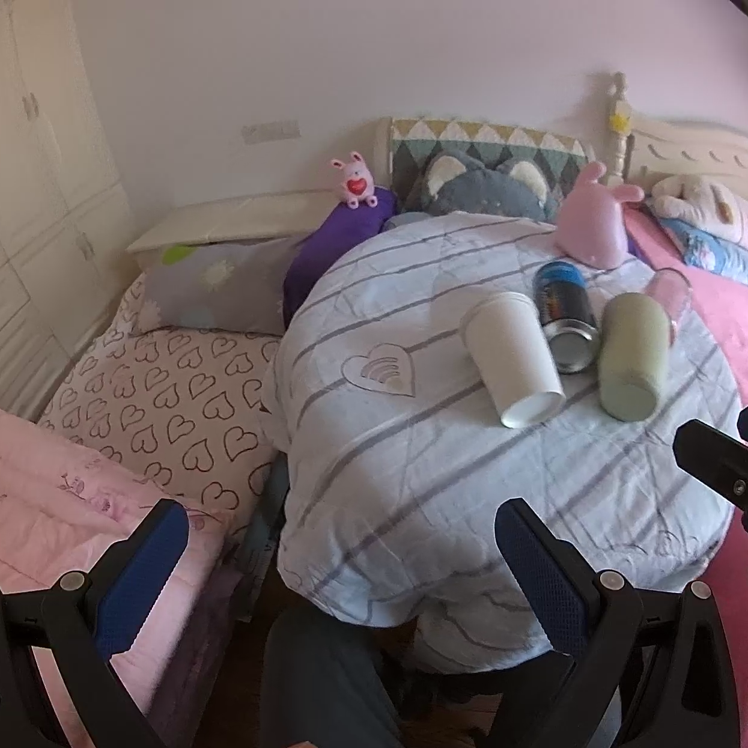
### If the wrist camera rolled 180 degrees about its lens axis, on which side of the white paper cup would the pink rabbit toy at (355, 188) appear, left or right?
right

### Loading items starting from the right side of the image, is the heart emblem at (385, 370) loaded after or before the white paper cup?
after

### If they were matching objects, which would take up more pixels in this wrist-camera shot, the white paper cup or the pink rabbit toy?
the white paper cup

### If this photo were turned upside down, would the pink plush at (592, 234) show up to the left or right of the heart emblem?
left

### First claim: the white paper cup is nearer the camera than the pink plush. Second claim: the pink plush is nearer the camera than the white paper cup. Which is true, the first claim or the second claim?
the first claim

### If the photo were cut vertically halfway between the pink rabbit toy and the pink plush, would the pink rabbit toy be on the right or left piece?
left

